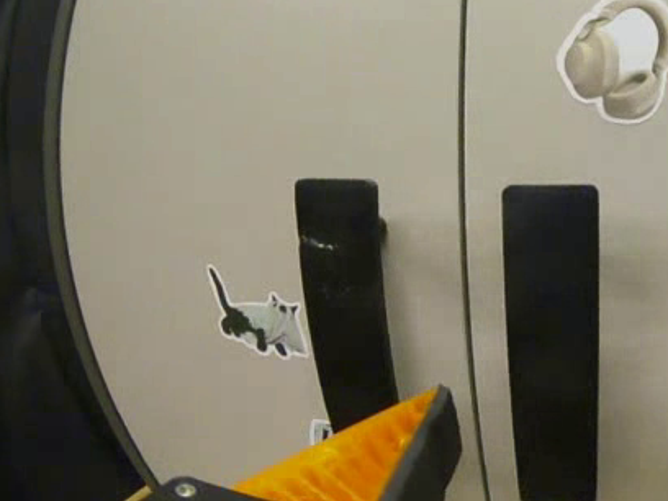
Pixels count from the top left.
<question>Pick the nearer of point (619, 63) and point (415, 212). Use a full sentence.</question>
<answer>Between point (619, 63) and point (415, 212), the lens is nearest to point (619, 63).</answer>
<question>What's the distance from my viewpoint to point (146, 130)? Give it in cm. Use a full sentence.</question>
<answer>Point (146, 130) lies at roughly 27.0 cm from the camera.</answer>
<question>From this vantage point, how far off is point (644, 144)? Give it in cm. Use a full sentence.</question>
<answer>Relative to the camera, point (644, 144) sits at a depth of 16.3 cm.</answer>
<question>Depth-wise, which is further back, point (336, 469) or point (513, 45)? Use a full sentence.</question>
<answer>Between point (513, 45) and point (336, 469), the one that lies farther from the camera is point (513, 45).</answer>
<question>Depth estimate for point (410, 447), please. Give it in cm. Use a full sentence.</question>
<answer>Point (410, 447) is at a depth of 12.7 cm.</answer>
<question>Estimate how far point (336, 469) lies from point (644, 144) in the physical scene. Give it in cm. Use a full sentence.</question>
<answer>Measured point to point, point (644, 144) and point (336, 469) are 16.1 cm apart.</answer>
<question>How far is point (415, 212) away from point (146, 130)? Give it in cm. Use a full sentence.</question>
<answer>Measured point to point, point (415, 212) and point (146, 130) are 16.0 cm apart.</answer>
